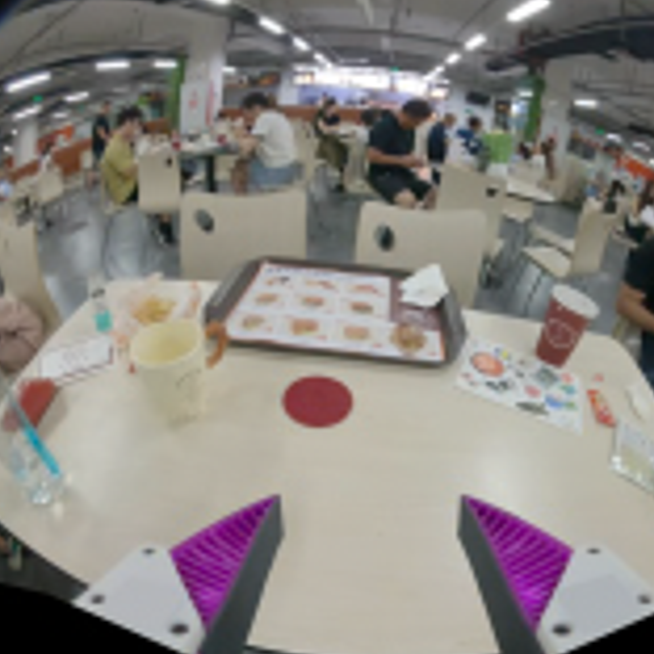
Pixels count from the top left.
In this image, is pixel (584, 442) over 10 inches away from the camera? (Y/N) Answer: Y.
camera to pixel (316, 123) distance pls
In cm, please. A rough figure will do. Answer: Maybe 398 centimetres.
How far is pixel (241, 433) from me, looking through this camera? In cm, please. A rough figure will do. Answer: Approximately 42 centimetres.
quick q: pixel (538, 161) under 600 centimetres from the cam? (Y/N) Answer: Y.
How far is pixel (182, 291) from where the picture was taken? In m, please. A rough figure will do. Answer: That's 0.68 metres.
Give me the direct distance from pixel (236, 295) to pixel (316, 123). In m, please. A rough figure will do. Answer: About 4.11 metres.
